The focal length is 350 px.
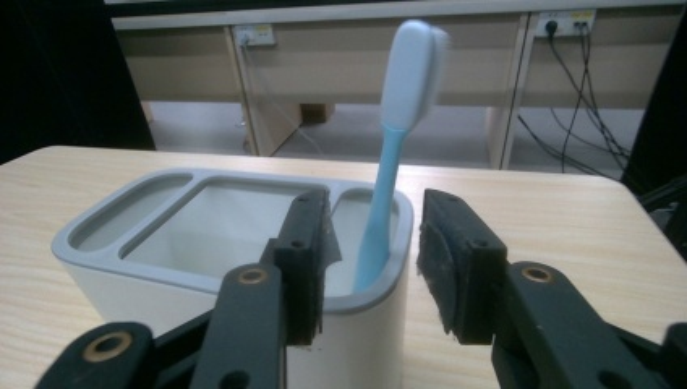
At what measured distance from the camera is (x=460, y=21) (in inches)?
51.05

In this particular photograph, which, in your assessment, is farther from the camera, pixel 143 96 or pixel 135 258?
pixel 143 96

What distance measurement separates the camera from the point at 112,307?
0.151 metres

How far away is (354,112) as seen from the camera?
241.6cm

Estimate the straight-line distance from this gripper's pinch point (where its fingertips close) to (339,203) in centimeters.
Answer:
5.1

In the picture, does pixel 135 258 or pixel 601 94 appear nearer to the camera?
pixel 135 258

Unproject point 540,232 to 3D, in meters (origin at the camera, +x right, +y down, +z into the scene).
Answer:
(0.168, 0.033, 0.298)

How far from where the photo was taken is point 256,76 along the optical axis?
1.612m

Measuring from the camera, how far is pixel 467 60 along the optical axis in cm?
136.5

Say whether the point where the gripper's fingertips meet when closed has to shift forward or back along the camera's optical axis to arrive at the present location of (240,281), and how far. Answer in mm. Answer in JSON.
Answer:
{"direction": "back", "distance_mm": 45}

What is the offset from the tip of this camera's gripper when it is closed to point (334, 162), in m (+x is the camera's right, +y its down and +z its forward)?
(-0.019, -0.045, 0.320)

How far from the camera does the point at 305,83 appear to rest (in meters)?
1.577

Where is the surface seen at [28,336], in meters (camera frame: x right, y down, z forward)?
(-0.220, 0.099, 0.245)

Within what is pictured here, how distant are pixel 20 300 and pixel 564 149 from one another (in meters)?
2.009

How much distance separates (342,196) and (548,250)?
0.207 meters

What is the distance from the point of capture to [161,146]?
2141mm

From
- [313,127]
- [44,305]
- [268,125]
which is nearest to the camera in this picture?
[44,305]

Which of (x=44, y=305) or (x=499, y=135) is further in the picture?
(x=499, y=135)

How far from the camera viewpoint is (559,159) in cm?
168.6

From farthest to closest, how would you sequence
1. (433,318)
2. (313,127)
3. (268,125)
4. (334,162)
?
(313,127)
(268,125)
(334,162)
(433,318)

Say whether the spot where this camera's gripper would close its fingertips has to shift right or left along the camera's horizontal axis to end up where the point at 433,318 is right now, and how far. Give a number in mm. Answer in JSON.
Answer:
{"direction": "right", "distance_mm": 51}

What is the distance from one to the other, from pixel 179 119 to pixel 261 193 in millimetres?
2664

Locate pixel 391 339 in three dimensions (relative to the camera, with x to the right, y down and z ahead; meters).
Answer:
(0.018, 0.055, 0.132)

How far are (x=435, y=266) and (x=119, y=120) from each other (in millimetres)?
1515

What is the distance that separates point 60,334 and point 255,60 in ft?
4.949

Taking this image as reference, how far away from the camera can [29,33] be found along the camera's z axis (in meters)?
1.103

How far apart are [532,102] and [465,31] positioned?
1.267 ft
